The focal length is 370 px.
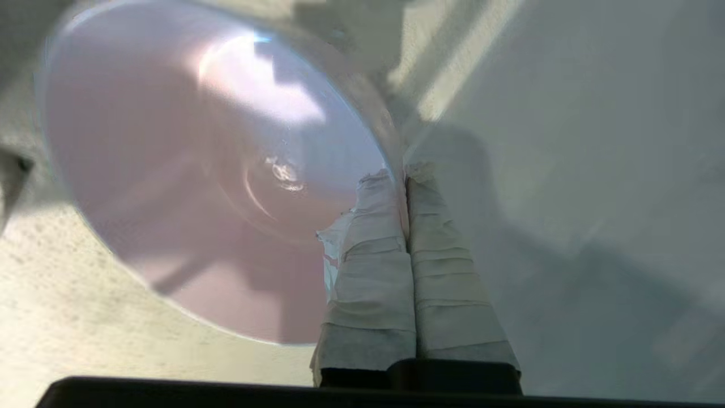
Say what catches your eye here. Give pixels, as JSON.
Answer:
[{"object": "pale pink bowl", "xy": [187, 170]}]

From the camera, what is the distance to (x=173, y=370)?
0.304 meters
